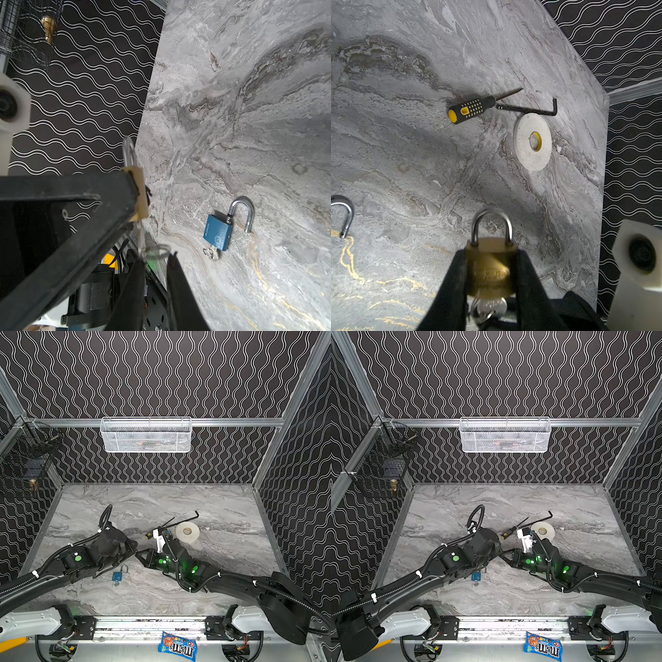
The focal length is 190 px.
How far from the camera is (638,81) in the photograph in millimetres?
662

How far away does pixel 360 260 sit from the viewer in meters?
0.212

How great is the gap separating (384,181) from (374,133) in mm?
56

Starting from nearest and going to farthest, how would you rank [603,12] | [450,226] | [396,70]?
[396,70] → [450,226] → [603,12]

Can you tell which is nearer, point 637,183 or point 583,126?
point 583,126

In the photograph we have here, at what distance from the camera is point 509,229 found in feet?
0.326

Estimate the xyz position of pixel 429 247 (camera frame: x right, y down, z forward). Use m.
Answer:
(-0.094, 0.106, 0.262)

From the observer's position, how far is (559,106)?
1.593 feet

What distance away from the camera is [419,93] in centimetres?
25.4

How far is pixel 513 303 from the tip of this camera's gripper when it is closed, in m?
0.024

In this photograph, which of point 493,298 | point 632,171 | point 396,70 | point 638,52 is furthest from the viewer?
point 632,171

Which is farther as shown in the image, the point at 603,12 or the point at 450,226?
the point at 603,12

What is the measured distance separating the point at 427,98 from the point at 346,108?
0.095 meters

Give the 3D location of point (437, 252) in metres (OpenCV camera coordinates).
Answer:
(-0.086, 0.116, 0.269)

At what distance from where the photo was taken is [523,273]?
0.253ft

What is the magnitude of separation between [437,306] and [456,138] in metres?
0.247

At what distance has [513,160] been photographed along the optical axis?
372 millimetres

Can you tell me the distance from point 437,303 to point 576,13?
0.657 metres

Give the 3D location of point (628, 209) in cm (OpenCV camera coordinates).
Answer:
(43.0, 13.1, 62.5)

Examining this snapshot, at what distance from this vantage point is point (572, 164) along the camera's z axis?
52.1cm

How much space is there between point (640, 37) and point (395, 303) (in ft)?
2.603

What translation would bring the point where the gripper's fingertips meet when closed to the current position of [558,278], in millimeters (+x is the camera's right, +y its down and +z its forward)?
(149, 205, 364)

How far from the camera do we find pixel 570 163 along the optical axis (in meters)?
0.516

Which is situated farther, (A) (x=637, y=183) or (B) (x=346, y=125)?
(A) (x=637, y=183)

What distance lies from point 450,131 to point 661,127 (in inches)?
27.79

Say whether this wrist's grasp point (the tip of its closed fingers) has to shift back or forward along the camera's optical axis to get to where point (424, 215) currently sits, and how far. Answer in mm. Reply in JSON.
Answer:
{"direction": "forward", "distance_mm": 161}

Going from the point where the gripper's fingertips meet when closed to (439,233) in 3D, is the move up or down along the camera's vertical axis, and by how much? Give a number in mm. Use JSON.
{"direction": "down", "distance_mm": 45}
